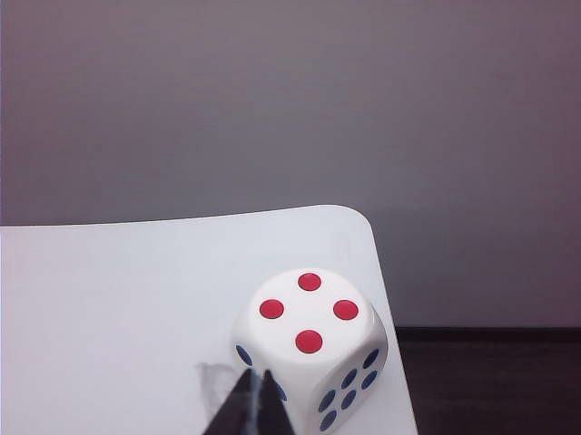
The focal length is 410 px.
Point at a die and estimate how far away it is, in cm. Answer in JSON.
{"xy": [310, 348], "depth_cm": 24.5}
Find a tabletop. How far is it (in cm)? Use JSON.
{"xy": [119, 308], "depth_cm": 38.6}
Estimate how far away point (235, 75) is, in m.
0.707
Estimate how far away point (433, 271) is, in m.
0.992
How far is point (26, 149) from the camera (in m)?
0.803
